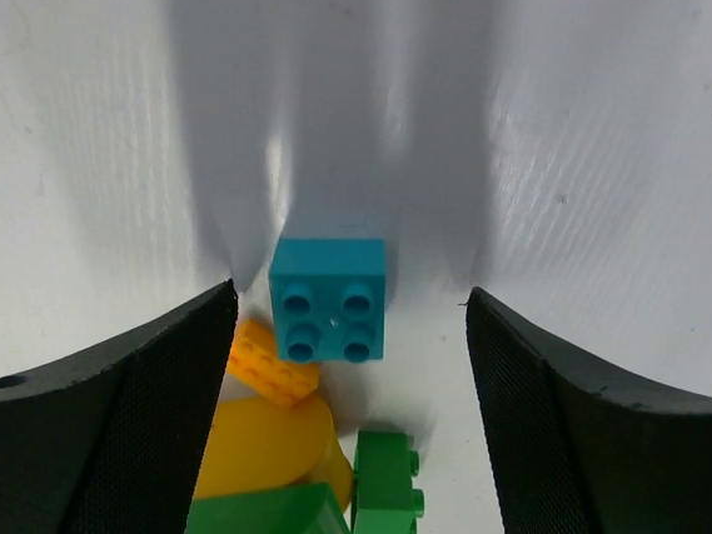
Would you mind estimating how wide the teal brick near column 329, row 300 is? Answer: 3.1 centimetres
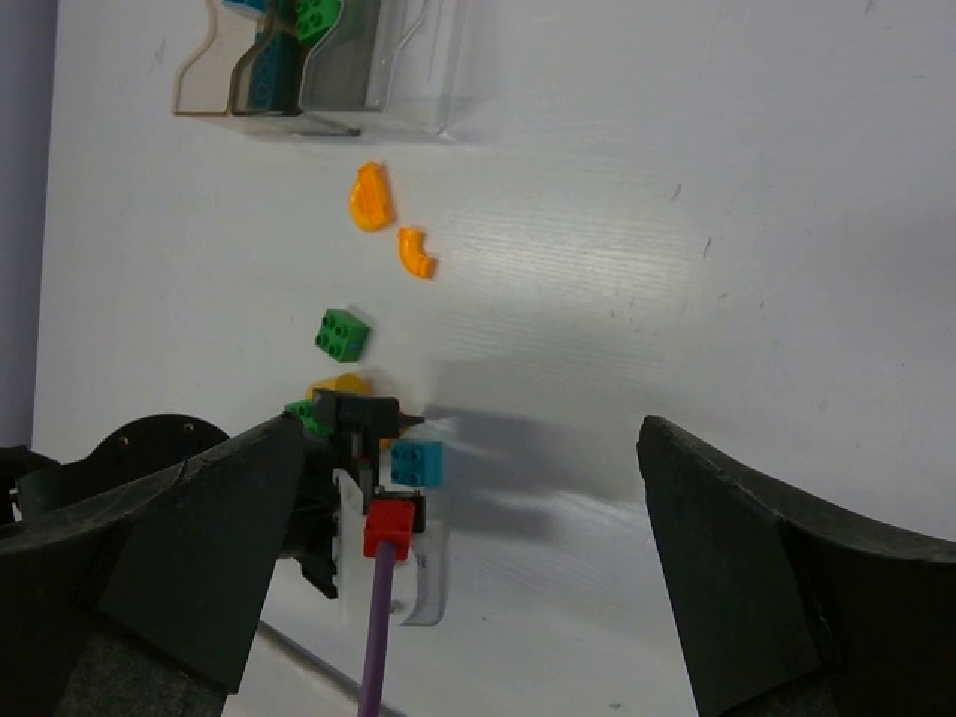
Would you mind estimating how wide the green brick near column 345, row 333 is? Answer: 3.7 centimetres
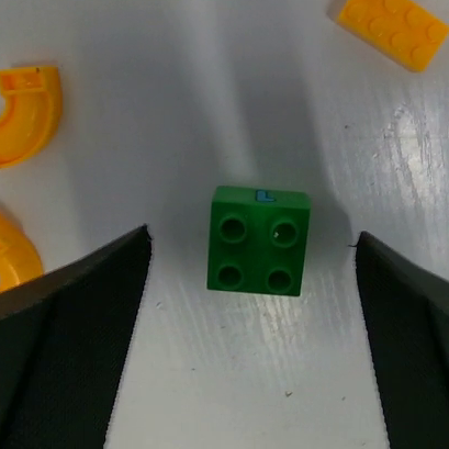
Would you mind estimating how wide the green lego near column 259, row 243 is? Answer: 3.1 centimetres
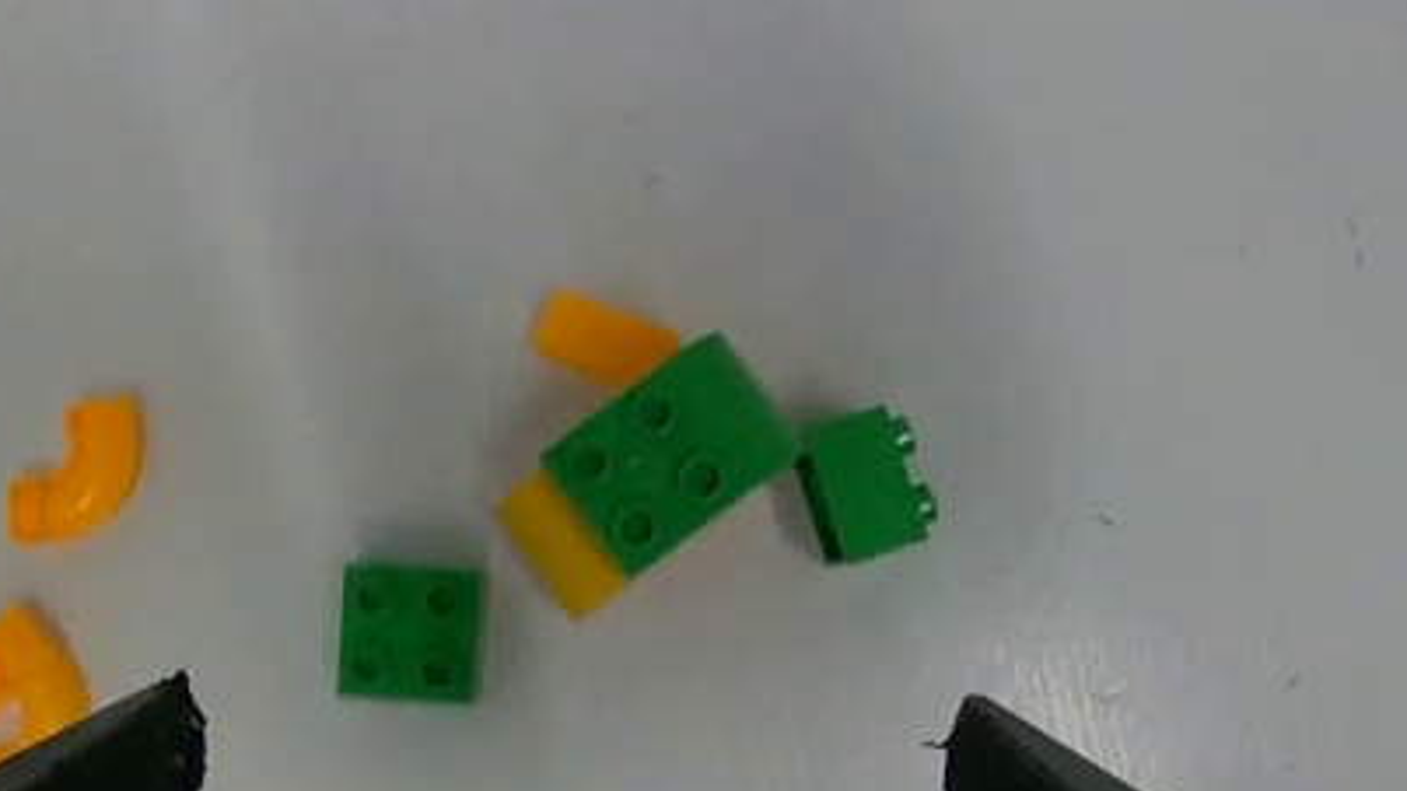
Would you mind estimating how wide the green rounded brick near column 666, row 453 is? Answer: 3.0 centimetres
